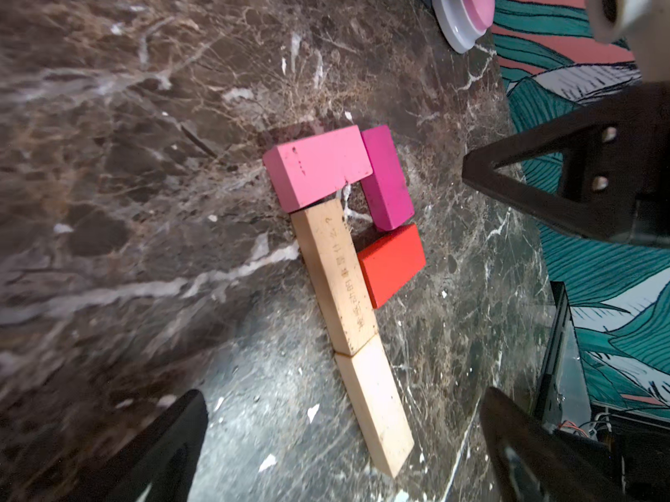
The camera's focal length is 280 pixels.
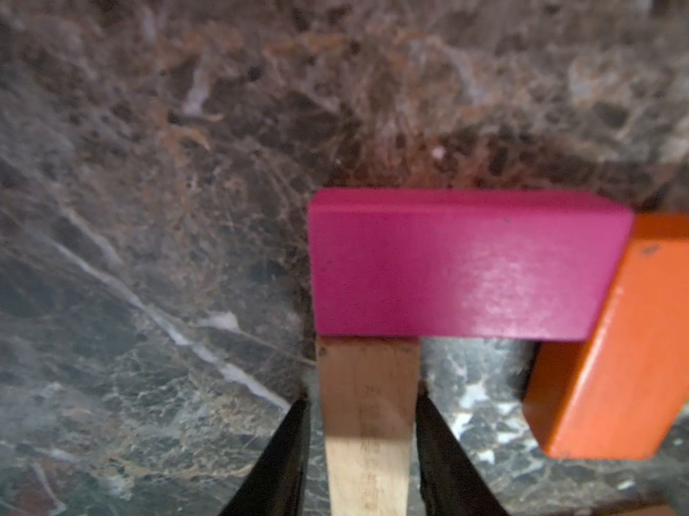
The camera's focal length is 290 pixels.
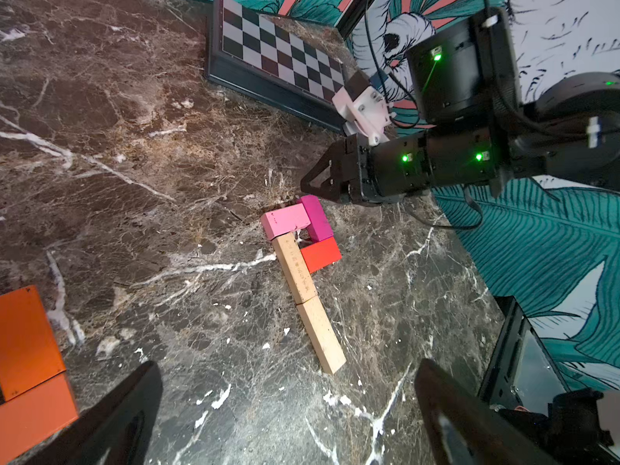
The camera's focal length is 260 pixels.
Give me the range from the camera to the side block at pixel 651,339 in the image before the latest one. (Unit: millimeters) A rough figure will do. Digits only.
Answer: 59
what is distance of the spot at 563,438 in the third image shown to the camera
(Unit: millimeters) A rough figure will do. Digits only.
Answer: 344
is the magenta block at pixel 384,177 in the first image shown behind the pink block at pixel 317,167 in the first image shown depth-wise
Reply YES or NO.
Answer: YES
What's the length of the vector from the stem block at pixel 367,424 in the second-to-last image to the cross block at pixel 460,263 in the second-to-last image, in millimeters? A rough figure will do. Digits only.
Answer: 49
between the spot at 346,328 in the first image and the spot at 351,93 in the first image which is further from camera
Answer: spot at 351,93 in the first image
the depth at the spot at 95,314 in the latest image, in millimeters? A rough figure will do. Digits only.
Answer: 191
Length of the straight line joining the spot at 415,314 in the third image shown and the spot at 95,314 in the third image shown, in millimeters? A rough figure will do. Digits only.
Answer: 407
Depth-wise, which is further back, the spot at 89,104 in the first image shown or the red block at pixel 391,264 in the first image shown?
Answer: red block at pixel 391,264 in the first image shown
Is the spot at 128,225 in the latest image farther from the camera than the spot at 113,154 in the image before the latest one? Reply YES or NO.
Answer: YES
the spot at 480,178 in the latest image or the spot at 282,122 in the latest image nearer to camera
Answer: spot at 480,178 in the latest image
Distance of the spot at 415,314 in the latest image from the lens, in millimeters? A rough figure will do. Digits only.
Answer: 423
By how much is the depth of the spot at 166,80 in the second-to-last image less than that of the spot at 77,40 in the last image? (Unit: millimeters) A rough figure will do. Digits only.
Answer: 188
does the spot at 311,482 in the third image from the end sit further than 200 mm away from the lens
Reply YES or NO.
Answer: NO
